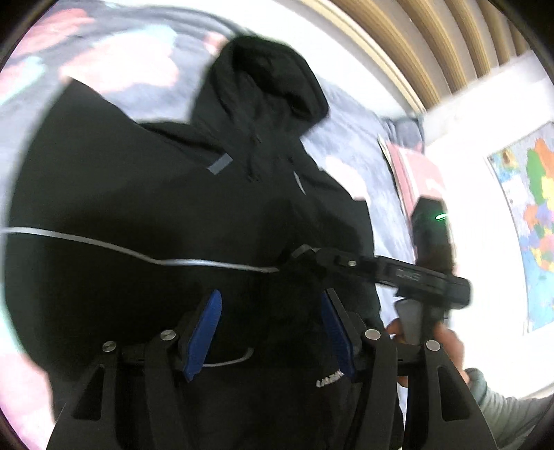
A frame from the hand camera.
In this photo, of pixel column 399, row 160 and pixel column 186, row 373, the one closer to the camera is pixel column 186, row 373.
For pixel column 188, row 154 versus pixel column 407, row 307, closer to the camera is pixel column 407, row 307.
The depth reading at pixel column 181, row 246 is 19 cm.
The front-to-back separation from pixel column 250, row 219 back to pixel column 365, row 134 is 43 cm.
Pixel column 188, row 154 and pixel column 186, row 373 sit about 23 cm from each other.
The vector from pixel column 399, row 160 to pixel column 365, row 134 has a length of 18 cm.
